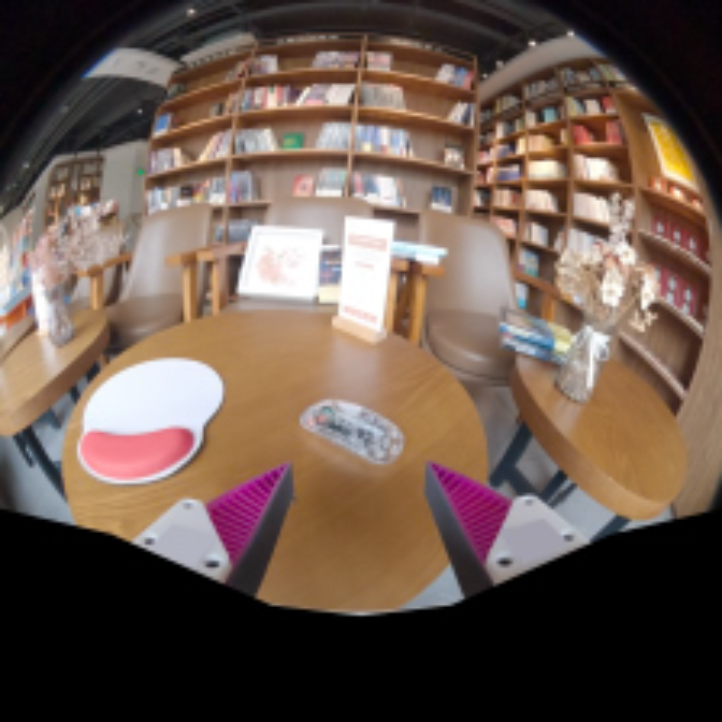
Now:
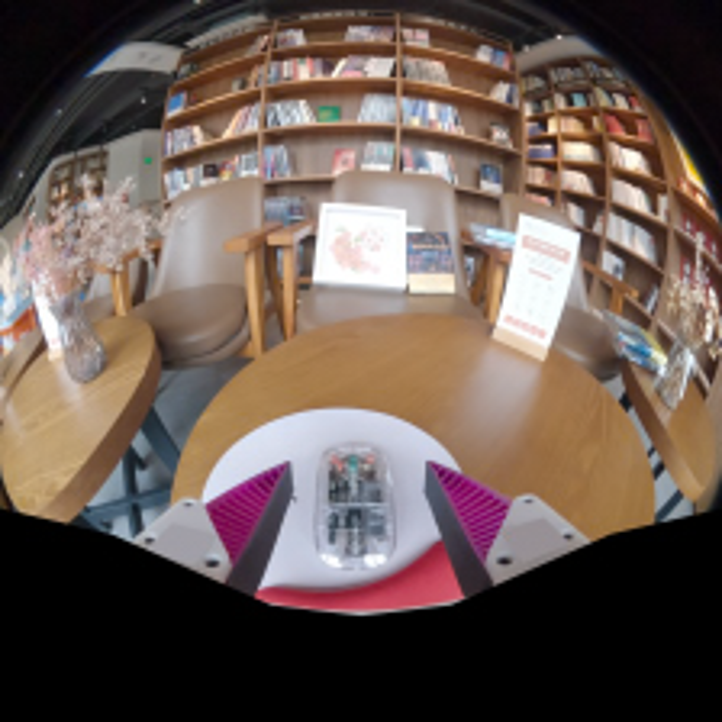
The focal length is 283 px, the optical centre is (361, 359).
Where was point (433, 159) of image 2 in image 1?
[382, 184]
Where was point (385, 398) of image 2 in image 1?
[209, 356]
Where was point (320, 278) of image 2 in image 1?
[245, 290]
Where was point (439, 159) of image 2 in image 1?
[388, 183]
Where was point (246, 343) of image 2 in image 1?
hidden
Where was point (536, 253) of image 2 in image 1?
[360, 246]
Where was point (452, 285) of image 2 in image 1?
hidden
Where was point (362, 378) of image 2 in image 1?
[205, 345]
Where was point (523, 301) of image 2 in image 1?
[354, 291]
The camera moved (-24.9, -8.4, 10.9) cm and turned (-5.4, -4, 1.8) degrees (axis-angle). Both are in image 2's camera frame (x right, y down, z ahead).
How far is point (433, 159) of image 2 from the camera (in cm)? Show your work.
In image 1: (382, 184)
Lens distortion: too large to triangulate
Depth ~ 143.8 cm
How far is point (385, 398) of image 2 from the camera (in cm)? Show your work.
In image 1: (209, 356)
Lens distortion: too large to triangulate
Depth ~ 32.6 cm
